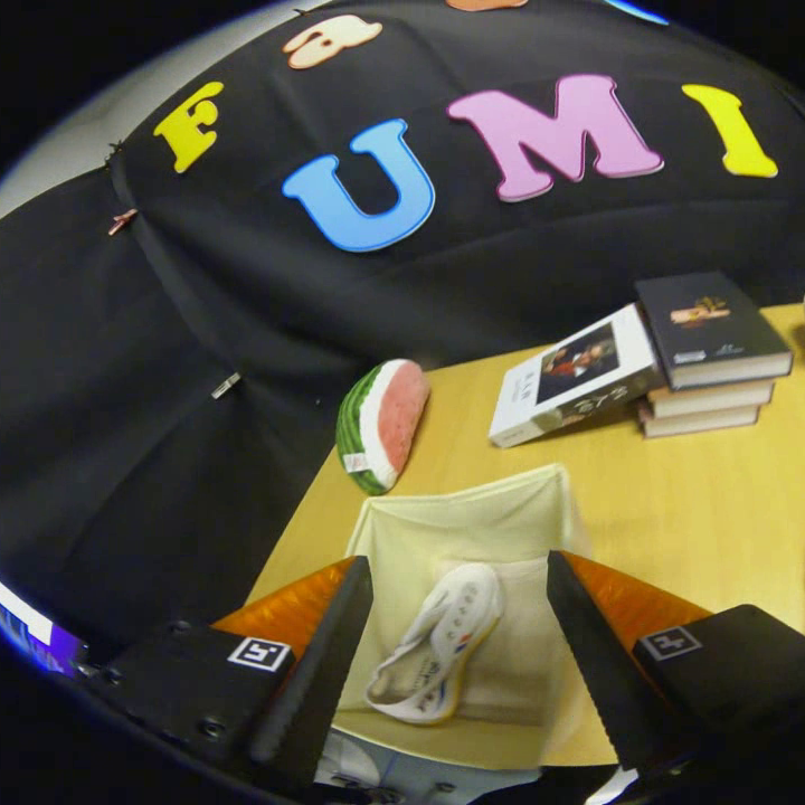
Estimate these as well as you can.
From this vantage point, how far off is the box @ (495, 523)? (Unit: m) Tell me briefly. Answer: Looking through the camera, the box @ (495, 523) is about 0.326 metres away.
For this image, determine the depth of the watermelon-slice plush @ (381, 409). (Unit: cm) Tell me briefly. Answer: The watermelon-slice plush @ (381, 409) appears at a camera distance of 57.8 centimetres.
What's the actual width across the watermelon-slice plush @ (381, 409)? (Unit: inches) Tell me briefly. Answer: For the watermelon-slice plush @ (381, 409), the width is 5.3 inches.
